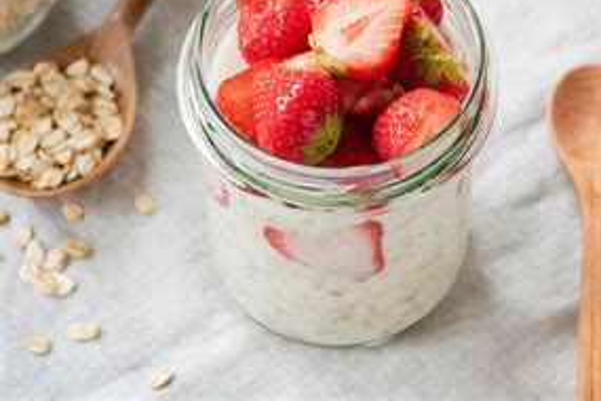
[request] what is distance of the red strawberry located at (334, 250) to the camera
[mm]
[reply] 665 millimetres
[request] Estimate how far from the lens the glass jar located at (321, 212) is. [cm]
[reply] 64.7 centimetres
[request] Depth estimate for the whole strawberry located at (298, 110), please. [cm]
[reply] 62.2 centimetres
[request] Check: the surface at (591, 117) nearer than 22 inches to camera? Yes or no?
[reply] no
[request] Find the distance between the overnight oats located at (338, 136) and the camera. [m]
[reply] 0.634 metres
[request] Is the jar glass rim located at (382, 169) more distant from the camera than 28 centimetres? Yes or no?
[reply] yes
